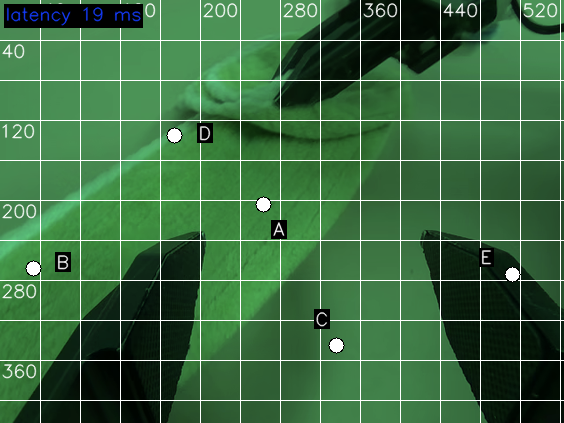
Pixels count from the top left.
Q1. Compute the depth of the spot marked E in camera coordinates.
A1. Roughly 71 mm.

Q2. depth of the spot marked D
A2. Roughly 204 mm.

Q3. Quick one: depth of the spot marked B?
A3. Roughly 137 mm.

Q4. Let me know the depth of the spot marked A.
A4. Roughly 173 mm.

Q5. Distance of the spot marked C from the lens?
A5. Roughly 146 mm.

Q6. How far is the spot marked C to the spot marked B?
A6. Roughly 127 mm.

